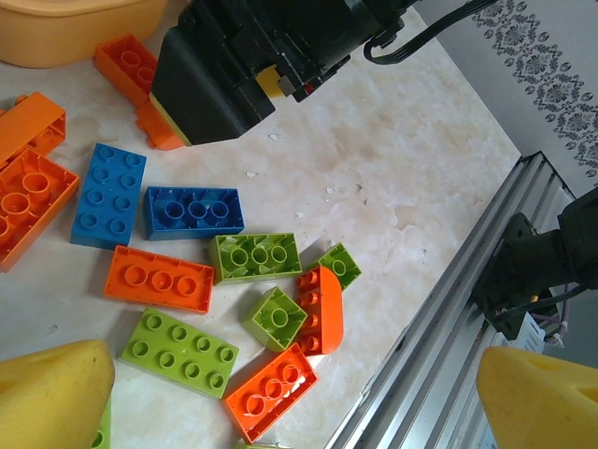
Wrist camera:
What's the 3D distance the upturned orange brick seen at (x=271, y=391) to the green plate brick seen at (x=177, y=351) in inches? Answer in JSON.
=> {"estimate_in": 2.8}
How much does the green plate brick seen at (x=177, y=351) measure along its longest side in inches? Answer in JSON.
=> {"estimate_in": 2.5}
